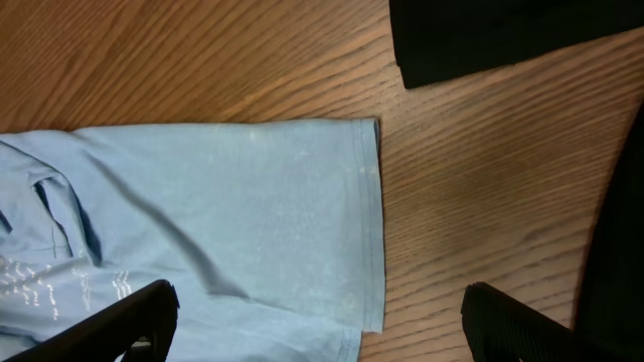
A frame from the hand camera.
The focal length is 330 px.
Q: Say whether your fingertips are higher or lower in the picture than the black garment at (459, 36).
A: lower
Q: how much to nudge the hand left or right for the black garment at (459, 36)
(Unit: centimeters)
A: right by 8.3 centimeters
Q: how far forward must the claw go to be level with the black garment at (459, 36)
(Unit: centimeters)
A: 14.0 centimeters
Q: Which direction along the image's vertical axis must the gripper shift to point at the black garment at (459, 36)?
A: up
